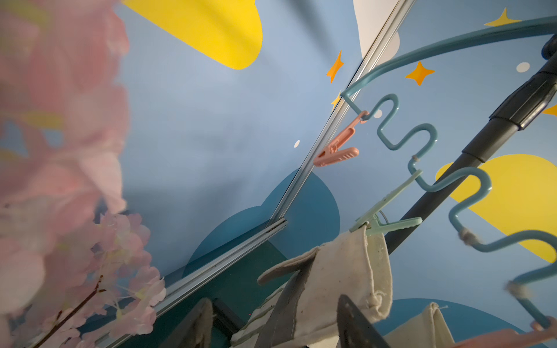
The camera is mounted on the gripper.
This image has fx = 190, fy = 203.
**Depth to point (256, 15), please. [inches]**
About 8.4 in.

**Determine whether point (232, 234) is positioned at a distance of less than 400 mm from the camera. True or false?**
False.

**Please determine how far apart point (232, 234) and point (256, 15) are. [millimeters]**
About 502 mm.

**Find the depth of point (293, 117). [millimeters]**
About 443 mm.

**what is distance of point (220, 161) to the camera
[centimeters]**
About 31.9 cm.

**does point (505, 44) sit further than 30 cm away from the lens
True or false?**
True.

